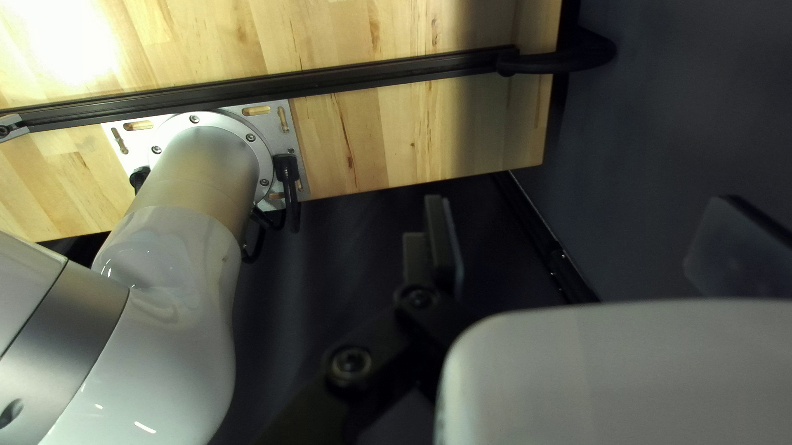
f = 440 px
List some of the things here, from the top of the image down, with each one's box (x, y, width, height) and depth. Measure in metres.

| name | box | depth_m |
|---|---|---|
| black metal rail | [0, 45, 515, 87] | 0.423 |
| black metal rail | [490, 171, 110, 133] | 0.618 |

